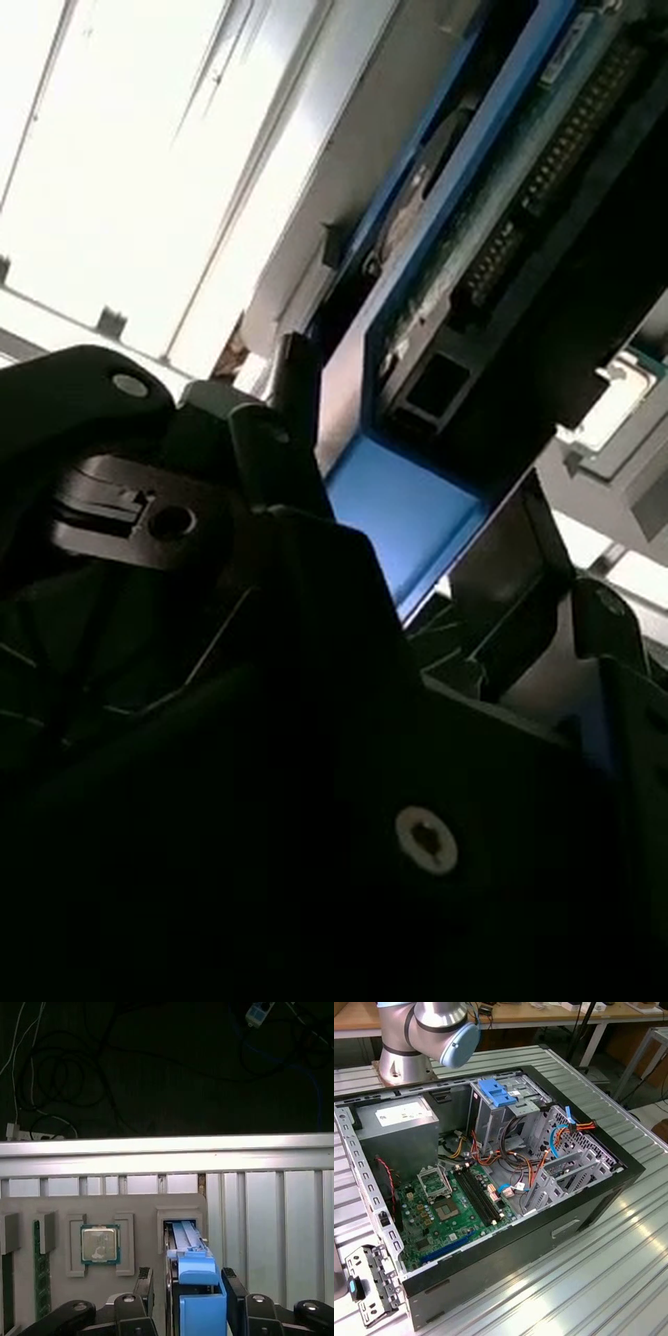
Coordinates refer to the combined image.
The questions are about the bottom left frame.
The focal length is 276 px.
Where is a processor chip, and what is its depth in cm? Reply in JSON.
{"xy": [99, 1243], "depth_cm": 25.8}
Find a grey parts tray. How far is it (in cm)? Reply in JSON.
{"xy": [144, 1204], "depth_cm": 27.1}
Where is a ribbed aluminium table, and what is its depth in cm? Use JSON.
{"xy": [299, 1210], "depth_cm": 28.1}
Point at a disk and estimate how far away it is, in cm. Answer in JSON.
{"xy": [198, 1309], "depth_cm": 11.7}
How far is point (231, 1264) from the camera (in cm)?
27.9
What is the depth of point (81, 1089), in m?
1.112
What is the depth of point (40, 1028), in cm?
111.7
